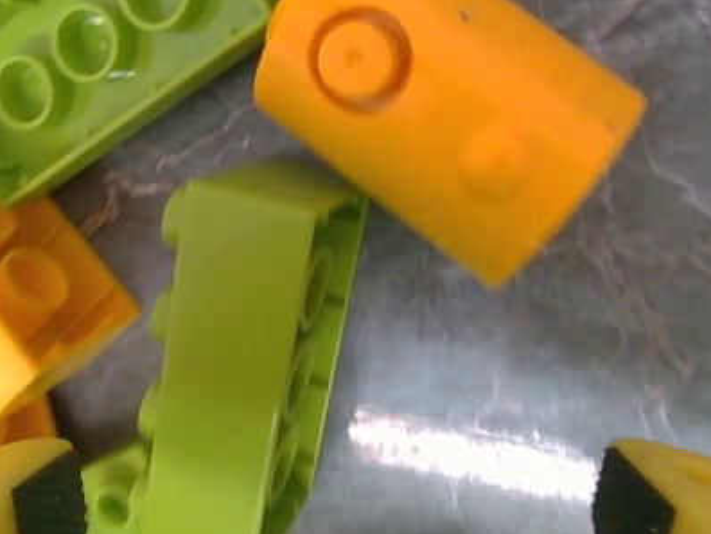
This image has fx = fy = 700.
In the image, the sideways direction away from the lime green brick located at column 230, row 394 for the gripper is right.
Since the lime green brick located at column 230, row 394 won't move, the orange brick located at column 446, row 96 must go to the left in the image to meet it.
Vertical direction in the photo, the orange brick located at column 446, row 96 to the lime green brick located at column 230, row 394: down.
